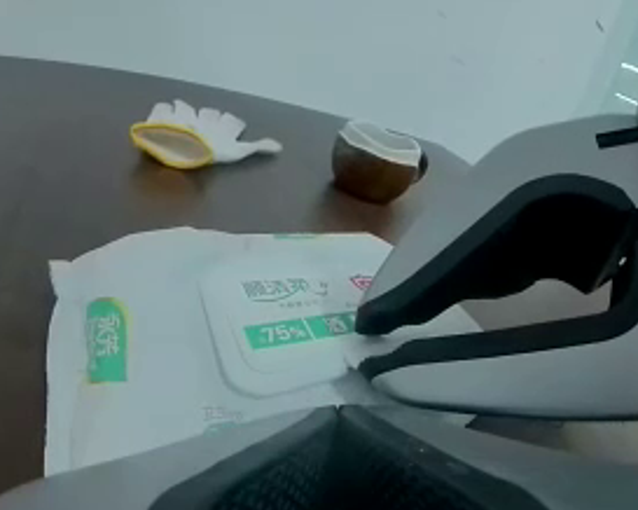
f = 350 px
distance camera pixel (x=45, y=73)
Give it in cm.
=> 41.3 cm
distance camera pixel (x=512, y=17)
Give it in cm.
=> 82.7 cm
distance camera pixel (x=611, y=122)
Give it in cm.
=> 8.9 cm
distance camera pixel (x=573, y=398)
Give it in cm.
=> 7.4 cm
